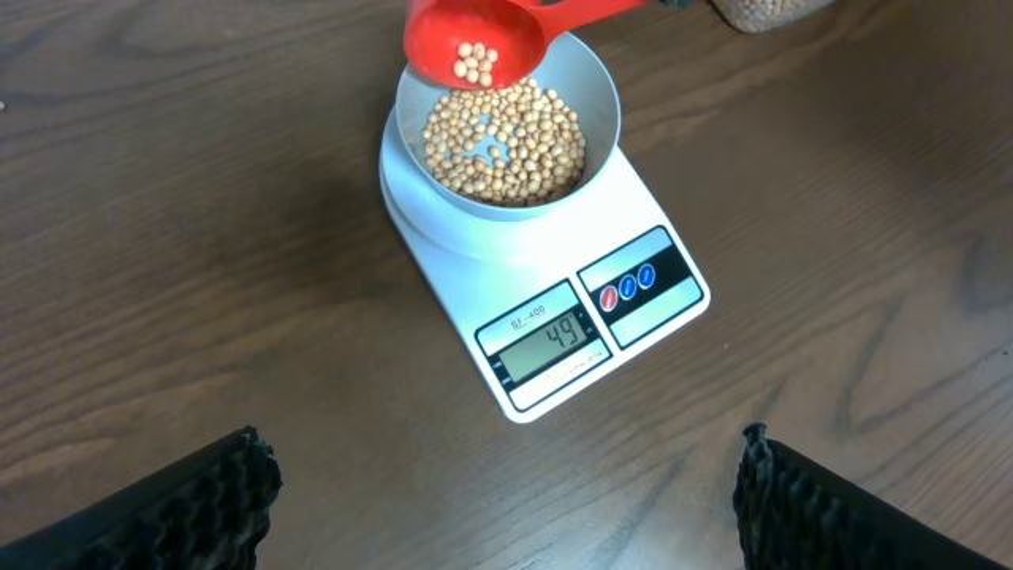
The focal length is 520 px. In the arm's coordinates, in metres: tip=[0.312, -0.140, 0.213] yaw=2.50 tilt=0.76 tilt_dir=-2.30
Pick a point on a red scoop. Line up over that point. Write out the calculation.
Red scoop: pixel (508, 24)
Where the gripper would land: (473, 452)
Offset right in the image ≈ 0.006 m
Offset up in the image ≈ 0.188 m
Image right, in the arm's axes = (cos(yaw), sin(yaw)) = (cos(2.50), sin(2.50)) = (-0.801, 0.598)
Image up, in the arm's axes = (-sin(yaw), cos(yaw)) = (-0.598, -0.801)
Move = offset right × image right + offset up × image up = 0.006 × (-0.801, 0.598) + 0.188 × (-0.598, -0.801) = (-0.117, -0.147) m
New position = tip + move = (0.312, -0.140) + (-0.117, -0.147) = (0.195, -0.287) m
Length of the move = √((-0.117)² + (-0.147)²) = 0.188 m
Lined up to begin with (within 0.02 m)? 0.188 ≥ 0.02, so no
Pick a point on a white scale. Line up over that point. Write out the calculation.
White scale: pixel (567, 285)
Where the gripper would land: (473, 452)
Offset right in the image ≈ 0.052 m
Offset up in the image ≈ 0.098 m
Image right, in the arm's axes = (cos(yaw), sin(yaw)) = (cos(2.50), sin(2.50)) = (-0.801, 0.598)
Image up, in the arm's axes = (-sin(yaw), cos(yaw)) = (-0.598, -0.801)
Move = offset right × image right + offset up × image up = 0.052 × (-0.801, 0.598) + 0.098 × (-0.598, -0.801) = (-0.100, -0.047) m
New position = tip + move = (0.312, -0.140) + (-0.100, -0.047) = (0.212, -0.187) m
Length of the move = √((-0.100)² + (-0.047)²) = 0.110 m
Lined up to begin with (within 0.02 m)? 0.110 ≥ 0.02, so no
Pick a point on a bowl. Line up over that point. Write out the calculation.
Bowl: pixel (572, 72)
Where the gripper would land: (473, 452)
Offset right in the image ≈ 0.048 m
Offset up in the image ≈ 0.213 m
Image right, in the arm's axes = (cos(yaw), sin(yaw)) = (cos(2.50), sin(2.50)) = (-0.801, 0.598)
Image up, in the arm's axes = (-sin(yaw), cos(yaw)) = (-0.598, -0.801)
Move = offset right × image right + offset up × image up = 0.048 × (-0.801, 0.598) + 0.213 × (-0.598, -0.801) = (-0.166, -0.142) m
New position = tip + move = (0.312, -0.140) + (-0.166, -0.142) = (0.146, -0.282) m
Length of the move = √((-0.166)² + (-0.142)²) = 0.218 m
Lined up to begin with (within 0.02 m)? 0.218 ≥ 0.02, so no
